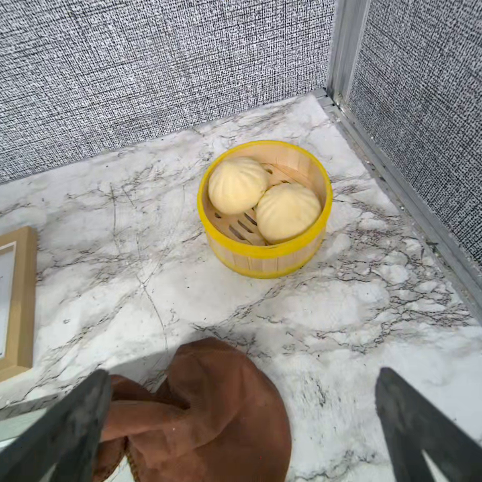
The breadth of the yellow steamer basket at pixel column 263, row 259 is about 15.6 centimetres.
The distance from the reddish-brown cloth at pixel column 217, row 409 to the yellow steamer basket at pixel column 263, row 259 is 13.8 centimetres.
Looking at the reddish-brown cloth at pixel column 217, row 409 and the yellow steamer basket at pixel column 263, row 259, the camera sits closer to the reddish-brown cloth.
